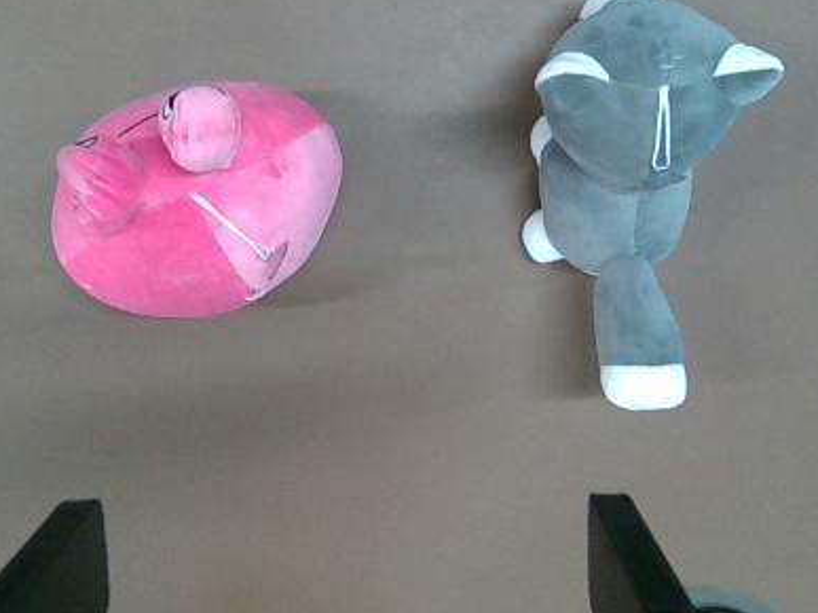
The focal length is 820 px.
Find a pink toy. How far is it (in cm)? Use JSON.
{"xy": [199, 229], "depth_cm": 46.7}
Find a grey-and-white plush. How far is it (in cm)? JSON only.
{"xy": [635, 180], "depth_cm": 48.6}
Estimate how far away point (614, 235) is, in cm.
52.4
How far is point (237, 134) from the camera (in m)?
0.436
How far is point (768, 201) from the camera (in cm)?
61.1
